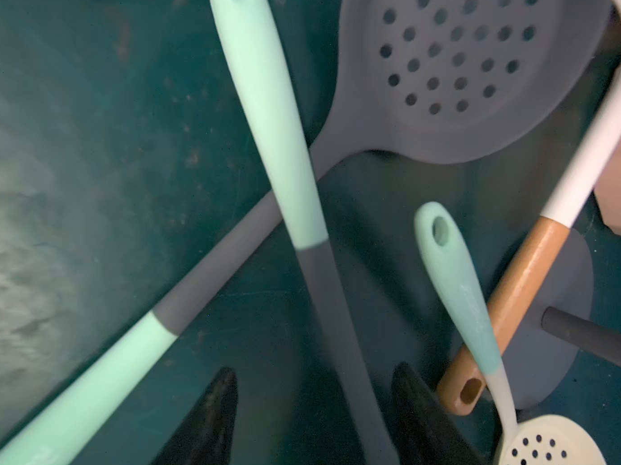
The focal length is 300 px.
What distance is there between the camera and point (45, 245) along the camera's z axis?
4.04 inches

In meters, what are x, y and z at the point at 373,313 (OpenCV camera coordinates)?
(0.035, 0.041, 0.171)

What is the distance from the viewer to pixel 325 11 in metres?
0.126

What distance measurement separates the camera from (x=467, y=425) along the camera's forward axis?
0.761 feet

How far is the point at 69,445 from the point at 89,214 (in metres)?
0.077

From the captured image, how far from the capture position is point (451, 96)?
0.461 feet

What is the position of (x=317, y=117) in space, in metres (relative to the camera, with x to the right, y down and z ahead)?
(0.003, -0.049, 0.134)

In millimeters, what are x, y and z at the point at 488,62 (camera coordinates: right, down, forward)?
(80, -71, 132)

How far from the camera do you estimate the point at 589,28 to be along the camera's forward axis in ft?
0.400

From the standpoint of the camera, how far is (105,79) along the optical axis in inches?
3.96

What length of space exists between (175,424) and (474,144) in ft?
0.598

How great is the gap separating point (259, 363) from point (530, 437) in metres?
0.254

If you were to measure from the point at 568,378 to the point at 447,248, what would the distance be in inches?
10.13

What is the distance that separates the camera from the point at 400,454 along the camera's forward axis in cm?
10.0

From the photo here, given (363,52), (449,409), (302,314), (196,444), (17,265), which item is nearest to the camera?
(196,444)

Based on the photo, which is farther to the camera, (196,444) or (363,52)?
(363,52)

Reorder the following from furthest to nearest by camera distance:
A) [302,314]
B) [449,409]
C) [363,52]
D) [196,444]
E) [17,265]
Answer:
[449,409] → [302,314] → [363,52] → [17,265] → [196,444]

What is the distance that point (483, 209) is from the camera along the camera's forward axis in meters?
0.198

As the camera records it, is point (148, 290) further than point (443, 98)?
No

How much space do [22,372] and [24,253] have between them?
3.9 cm

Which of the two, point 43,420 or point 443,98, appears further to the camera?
point 443,98

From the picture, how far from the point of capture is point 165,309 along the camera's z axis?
11.6 centimetres

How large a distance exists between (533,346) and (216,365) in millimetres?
247
